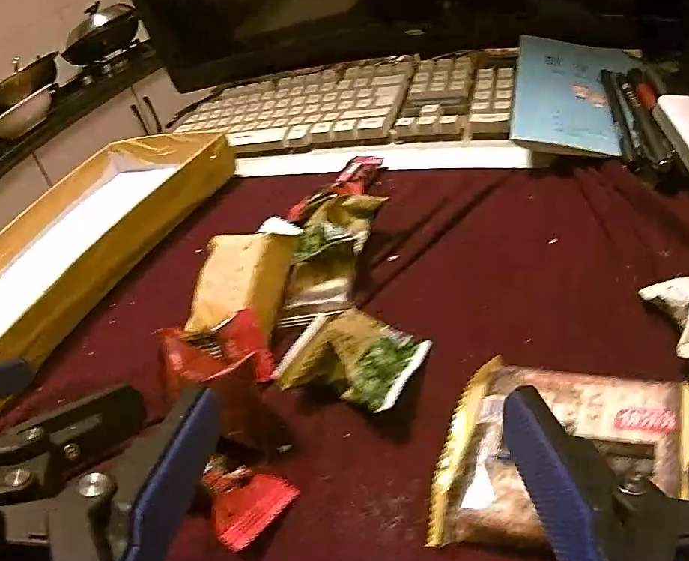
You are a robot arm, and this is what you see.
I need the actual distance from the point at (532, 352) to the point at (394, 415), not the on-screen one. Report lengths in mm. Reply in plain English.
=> About 69 mm apart.
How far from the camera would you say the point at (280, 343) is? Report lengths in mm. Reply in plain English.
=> That's 245 mm.
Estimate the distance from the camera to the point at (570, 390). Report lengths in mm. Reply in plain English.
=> The point at (570, 390) sits about 158 mm away.
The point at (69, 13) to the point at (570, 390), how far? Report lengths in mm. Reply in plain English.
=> Just about 1989 mm.
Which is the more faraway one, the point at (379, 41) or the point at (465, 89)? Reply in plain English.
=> Farther: the point at (379, 41)
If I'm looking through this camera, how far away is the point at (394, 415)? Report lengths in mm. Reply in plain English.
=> The depth is 194 mm.
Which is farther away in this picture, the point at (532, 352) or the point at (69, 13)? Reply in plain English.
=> The point at (69, 13) is the farther one.
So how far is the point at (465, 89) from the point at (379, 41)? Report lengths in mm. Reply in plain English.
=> 130 mm or so.
